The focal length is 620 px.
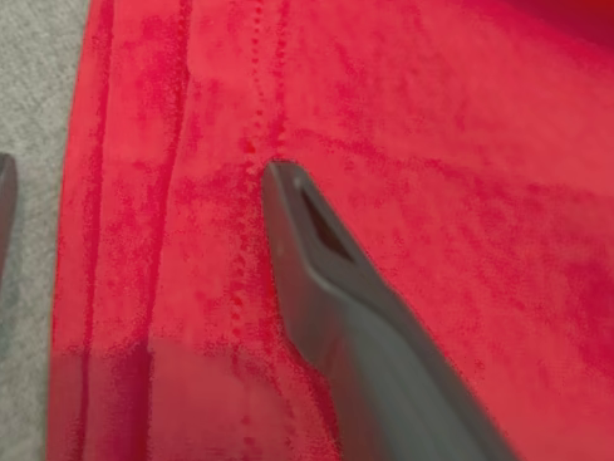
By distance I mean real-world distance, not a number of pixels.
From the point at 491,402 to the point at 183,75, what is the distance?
72mm

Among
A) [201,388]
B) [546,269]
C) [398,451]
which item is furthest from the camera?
[546,269]

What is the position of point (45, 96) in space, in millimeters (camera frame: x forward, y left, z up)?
(103, 46, 24)

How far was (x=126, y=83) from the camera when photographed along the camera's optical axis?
0.109m

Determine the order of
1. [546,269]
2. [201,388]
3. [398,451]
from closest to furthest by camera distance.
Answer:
[398,451] < [201,388] < [546,269]

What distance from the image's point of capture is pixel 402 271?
0.108 metres

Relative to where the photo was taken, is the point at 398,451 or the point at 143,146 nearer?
the point at 398,451

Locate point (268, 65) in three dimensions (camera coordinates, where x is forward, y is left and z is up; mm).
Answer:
(114, 7, 30)

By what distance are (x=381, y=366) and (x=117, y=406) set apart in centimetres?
3.9

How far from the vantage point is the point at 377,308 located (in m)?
0.083

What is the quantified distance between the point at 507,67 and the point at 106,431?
95mm

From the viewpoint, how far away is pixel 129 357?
3.69 inches

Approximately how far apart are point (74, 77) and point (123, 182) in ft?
0.077

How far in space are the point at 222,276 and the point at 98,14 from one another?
5.7 centimetres

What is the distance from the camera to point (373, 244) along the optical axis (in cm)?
10.8

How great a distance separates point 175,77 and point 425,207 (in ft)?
0.160

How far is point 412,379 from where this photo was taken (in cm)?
7.7

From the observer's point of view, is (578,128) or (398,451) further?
(578,128)

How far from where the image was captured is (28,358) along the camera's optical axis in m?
0.088

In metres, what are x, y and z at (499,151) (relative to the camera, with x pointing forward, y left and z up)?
(0.119, -0.032, 0.014)

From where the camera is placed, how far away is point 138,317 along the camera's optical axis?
96 millimetres

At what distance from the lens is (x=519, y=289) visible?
11.1cm

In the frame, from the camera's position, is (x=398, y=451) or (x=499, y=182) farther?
(x=499, y=182)
